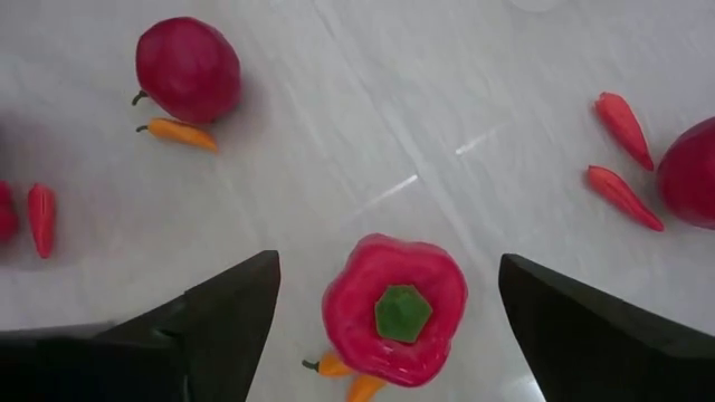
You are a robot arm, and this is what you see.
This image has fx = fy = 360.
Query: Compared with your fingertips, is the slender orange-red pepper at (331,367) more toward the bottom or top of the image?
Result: Bottom.
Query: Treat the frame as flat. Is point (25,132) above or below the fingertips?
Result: Above.
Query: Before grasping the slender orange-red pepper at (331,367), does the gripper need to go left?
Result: Yes.
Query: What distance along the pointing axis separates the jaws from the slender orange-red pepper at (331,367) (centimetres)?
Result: 8.6 centimetres.
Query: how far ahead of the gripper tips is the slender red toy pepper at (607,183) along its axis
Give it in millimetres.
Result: 128 millimetres.
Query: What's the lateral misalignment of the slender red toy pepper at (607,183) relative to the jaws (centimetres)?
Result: 14.9 centimetres right.
